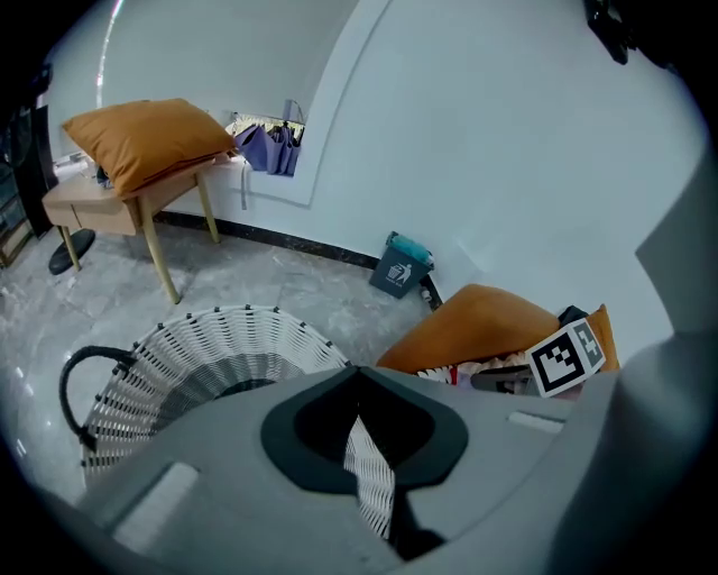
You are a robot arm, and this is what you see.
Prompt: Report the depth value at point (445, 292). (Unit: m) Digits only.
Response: 0.980

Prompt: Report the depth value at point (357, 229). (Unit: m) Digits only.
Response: 0.865

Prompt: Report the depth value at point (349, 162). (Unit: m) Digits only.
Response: 0.620

